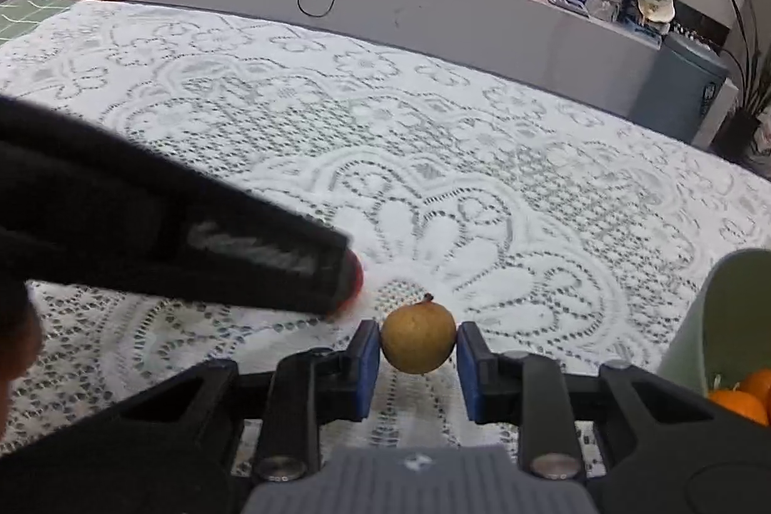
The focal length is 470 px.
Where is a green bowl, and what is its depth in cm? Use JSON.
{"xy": [765, 307], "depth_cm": 18.1}
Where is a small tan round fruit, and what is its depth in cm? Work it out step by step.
Location: (418, 335)
Edges: (403, 306), (434, 369)
Size in the image = sqrt((434 - 403)^2 + (369 - 306)^2) = 70 px
Actual size ≈ 2.1 cm
Distance = focal length * actual size / size in the image = 470 * 2.1 / 70 = 14.1 cm
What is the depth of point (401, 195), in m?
0.273
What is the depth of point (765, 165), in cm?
165.8
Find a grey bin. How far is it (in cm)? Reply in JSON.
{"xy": [681, 87], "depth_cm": 130.0}
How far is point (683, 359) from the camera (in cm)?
12.6
